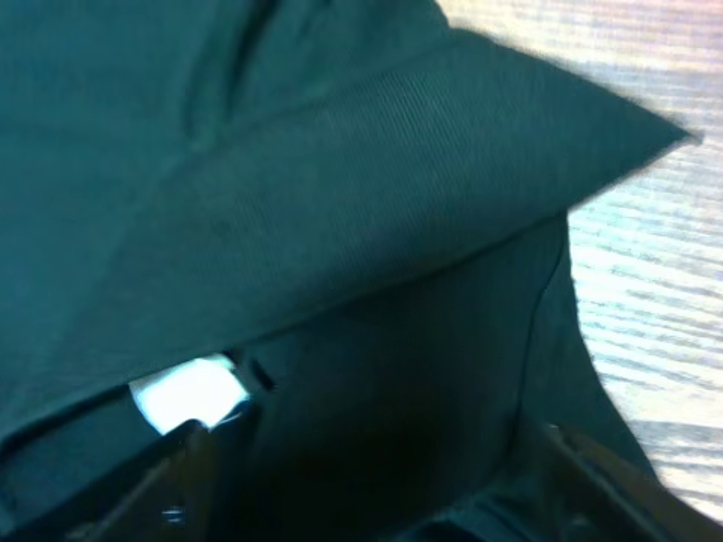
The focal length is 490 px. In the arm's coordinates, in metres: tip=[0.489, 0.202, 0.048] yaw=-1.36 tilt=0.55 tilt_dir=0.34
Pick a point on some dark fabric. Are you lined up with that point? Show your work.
Dark fabric: pixel (192, 166)
Where the gripper would land: (384, 413)
Gap right in the picture ≈ -0.058 m
Gap up in the picture ≈ 0.071 m
Picture right, in the arm's axes = (cos(yaw), sin(yaw)) = (cos(-1.36), sin(-1.36)) = (0.209, -0.978)
Picture up, in the arm's axes = (-sin(yaw), cos(yaw)) = (0.978, 0.209)
Move = gap right × picture right + gap up × picture up = -0.058 × (0.209, -0.978) + 0.071 × (0.978, 0.209) = (0.057, 0.072) m
Goal = tip + move = (0.489, 0.202) + (0.057, 0.072) = (0.546, 0.274) m
Distance to move = √(0.057² + 0.072²) = 0.092 m
Lined up (within 0.02 m)? 0.092 ≥ 0.02, so no
